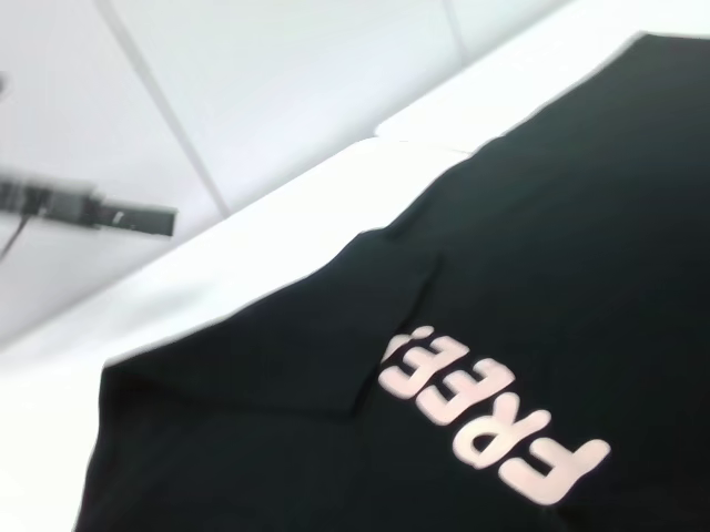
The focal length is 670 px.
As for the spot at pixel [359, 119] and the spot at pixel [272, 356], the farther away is the spot at pixel [359, 119].
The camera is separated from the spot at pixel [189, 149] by 0.75 m.
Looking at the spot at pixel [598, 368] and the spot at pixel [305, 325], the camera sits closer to the spot at pixel [598, 368].
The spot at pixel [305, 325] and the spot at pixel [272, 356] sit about 0.04 m from each other.
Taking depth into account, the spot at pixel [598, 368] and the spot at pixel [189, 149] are 0.54 m apart.
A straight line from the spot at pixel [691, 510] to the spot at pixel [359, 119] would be 0.66 m long.
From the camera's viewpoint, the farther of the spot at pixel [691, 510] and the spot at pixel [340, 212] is the spot at pixel [340, 212].
